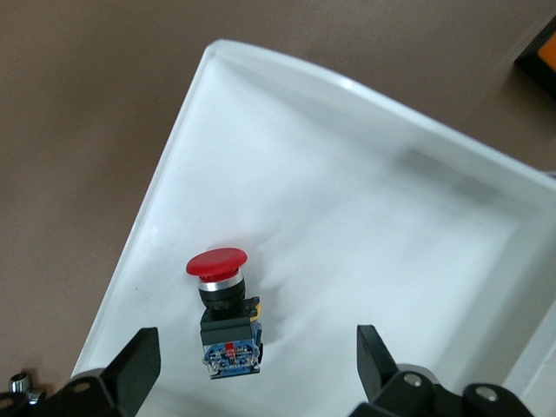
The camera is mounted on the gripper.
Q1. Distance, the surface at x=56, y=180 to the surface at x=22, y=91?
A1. 9.9 cm

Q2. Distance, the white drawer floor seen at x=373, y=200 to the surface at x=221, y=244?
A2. 10.9 cm

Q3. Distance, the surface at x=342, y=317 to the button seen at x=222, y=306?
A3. 8.9 cm

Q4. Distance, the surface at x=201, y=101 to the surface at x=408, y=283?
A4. 19.0 cm

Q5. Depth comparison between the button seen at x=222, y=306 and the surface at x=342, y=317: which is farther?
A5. The surface at x=342, y=317

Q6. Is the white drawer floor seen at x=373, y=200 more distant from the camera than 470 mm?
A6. No

